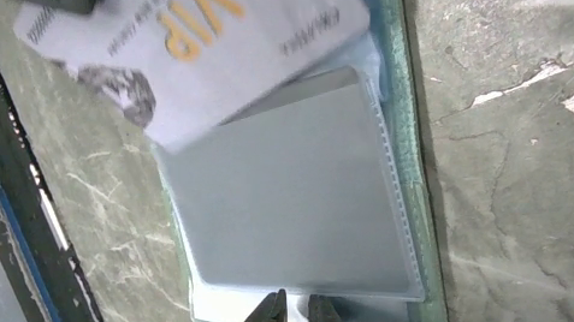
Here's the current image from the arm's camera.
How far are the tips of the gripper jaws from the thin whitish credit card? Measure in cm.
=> roughly 7.7 cm
